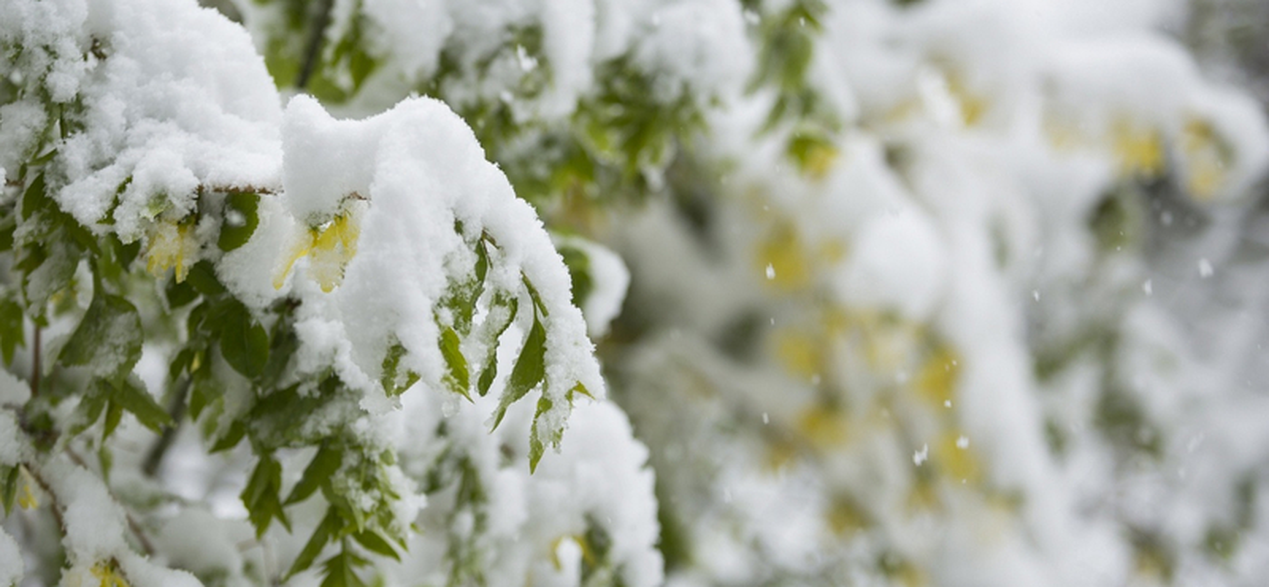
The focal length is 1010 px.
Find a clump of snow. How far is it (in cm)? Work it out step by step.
Position in the image: (419, 243)
Edge pixels: (289, 113), (600, 395)
Span in the image = √((600 - 289)² + (395 - 113)²) = 420 px
Real span ≈ 16.9 cm
Depth = focal length × real span / span in the image = 1010 × 16.9 / 420 = 40.6 cm
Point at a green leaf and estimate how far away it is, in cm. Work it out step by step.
Position in the image: (524, 370)
Edge pixels: (495, 429), (544, 329)
Span in the image = √((544 - 495)² + (429 - 329)²) = 111 px
Real span ≈ 4.6 cm
Depth = focal length × real span / span in the image = 1010 × 4.6 / 111 = 41.9 cm
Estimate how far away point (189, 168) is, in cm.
43.9
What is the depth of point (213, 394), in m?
0.525
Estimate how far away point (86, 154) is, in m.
0.452
